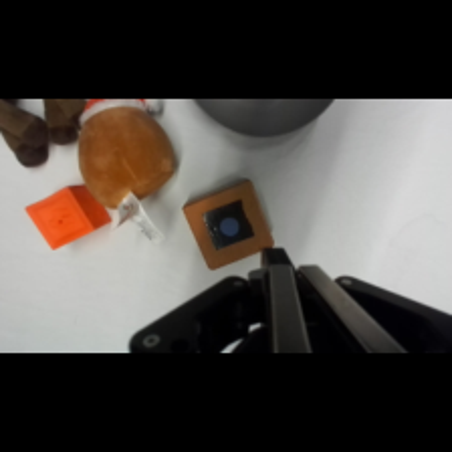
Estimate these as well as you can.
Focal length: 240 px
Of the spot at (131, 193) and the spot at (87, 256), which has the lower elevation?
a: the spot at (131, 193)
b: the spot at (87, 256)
b
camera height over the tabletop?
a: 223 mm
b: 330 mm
b
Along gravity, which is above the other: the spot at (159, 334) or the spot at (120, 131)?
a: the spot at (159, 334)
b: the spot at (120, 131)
a
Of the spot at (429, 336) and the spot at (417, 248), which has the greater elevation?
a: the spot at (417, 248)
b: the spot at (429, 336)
b
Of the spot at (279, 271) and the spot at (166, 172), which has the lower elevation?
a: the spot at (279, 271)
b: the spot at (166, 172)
b
